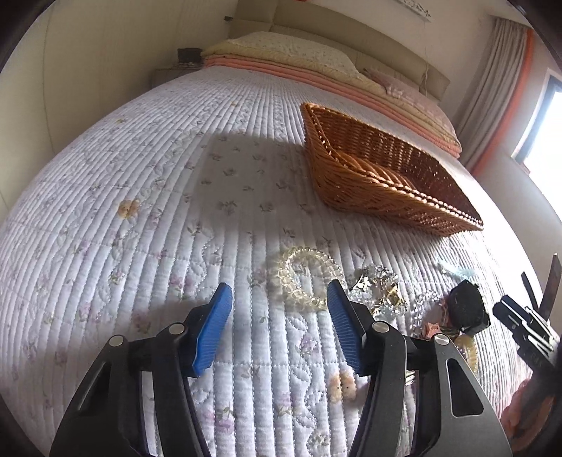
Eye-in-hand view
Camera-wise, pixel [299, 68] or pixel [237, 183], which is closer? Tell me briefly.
It looks like pixel [237, 183] is nearer.
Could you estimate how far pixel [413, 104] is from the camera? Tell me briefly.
The depth is 94.9 centimetres.
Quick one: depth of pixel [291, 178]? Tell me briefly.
Its depth is about 23.8 centimetres.
